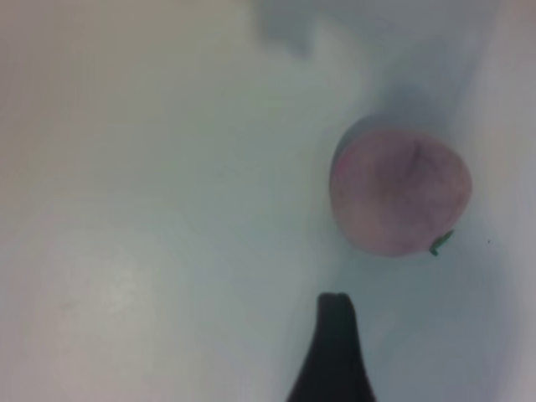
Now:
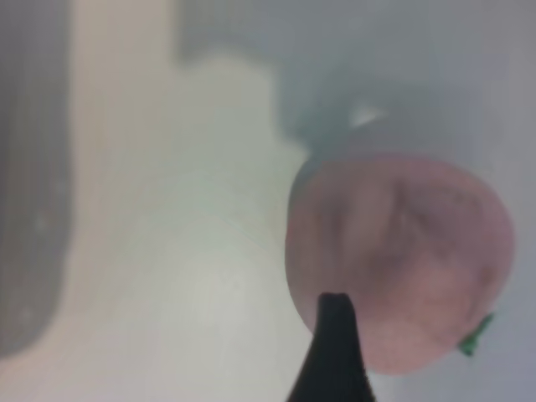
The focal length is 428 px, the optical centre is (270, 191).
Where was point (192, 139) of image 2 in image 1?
[276, 112]
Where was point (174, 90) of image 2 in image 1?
[273, 76]
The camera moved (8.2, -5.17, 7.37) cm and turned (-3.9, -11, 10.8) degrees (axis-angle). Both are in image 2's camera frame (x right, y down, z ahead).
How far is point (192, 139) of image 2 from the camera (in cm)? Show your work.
Match in image 1: (276, 112)
Lens distortion: small
Without the rotation = (276, 112) rotated by (3.9, 11, -10.8) degrees = (341, 72)
Disparity in x = 341 - 192 = 149 px
Pixels from centre = 341 - 270 = 71 px
Depth = (focal length · move right - pixels from centre · move ahead) / disparity = (428 · 8.2 - 71 · 7.37) / 149 = (3509.6 - 523.27) / 149 = 2986.33 / 149 = 20.0 cm
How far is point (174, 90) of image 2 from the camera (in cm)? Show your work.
Match in image 1: (273, 76)
Lens distortion: small
Without the rotation = (273, 76) rotated by (3.9, 11, -10.8) degrees = (331, 36)
Disparity in x = 331 - 174 = 157 px
Pixels from centre = 331 - 270 = 61 px
Depth = (focal length · move right - pixels from centre · move ahead) / disparity = (428 · 8.2 - 61 · 7.37) / 157 = (3509.6 - 449.57) / 157 = 3060.03 / 157 = 19.5 cm
